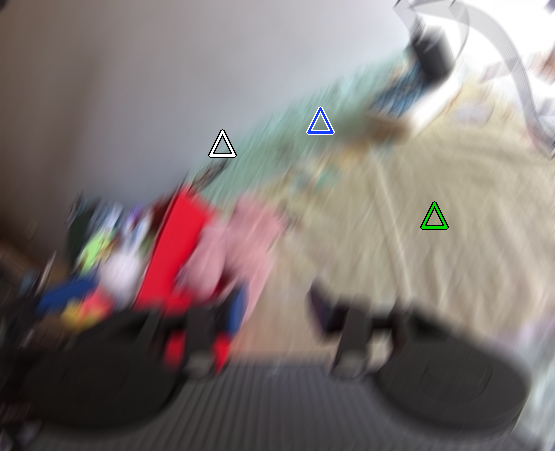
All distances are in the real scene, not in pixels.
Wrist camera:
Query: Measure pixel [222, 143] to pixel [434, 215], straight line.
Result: Best guess: 0.601 meters.
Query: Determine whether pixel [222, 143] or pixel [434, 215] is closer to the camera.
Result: That's pixel [434, 215].
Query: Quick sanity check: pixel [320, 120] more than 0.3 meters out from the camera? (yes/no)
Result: Yes
